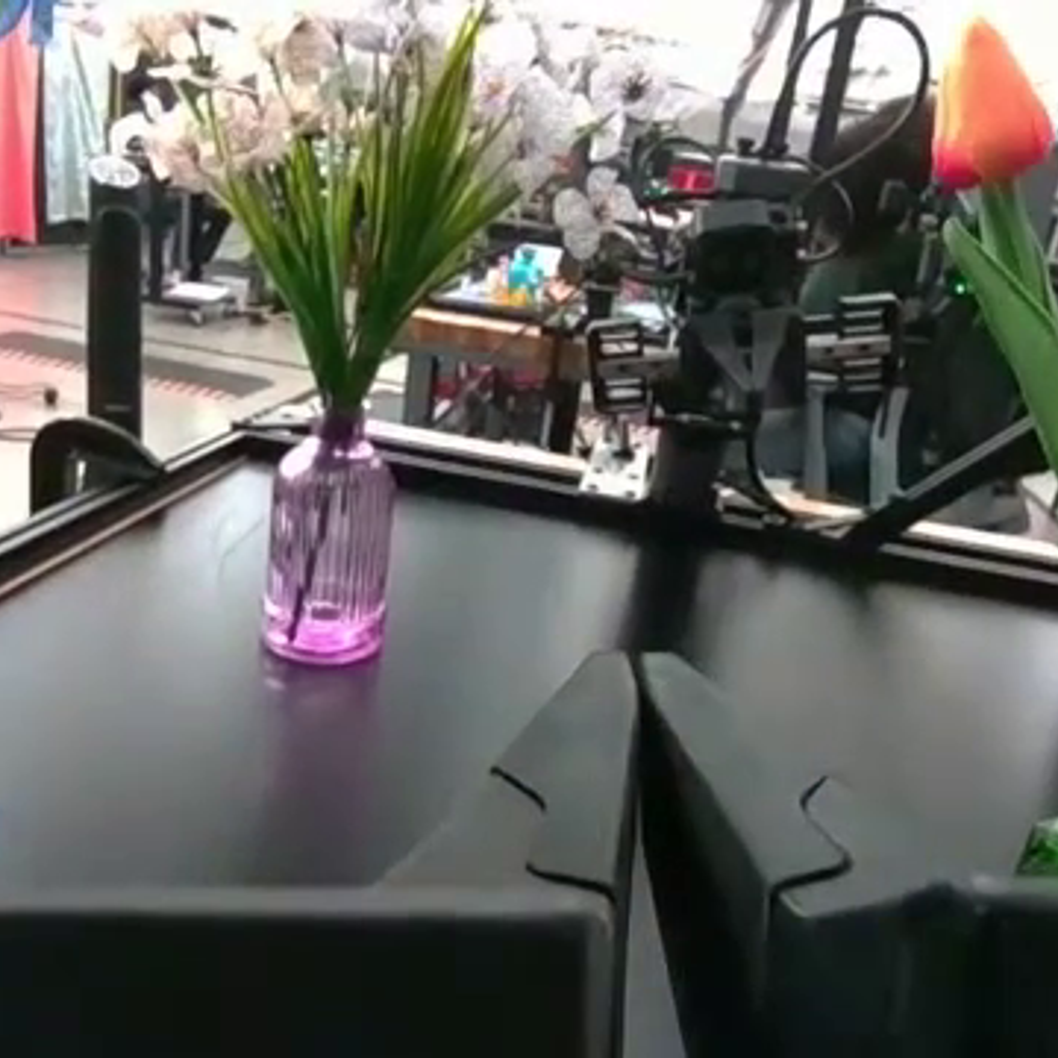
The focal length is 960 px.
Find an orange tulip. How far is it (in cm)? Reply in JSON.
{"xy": [991, 113], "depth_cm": 25.6}
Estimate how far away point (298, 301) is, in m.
0.43
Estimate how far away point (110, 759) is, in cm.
37.7
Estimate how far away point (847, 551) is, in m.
0.76
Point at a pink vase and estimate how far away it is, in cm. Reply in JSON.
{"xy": [330, 518], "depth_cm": 46.4}
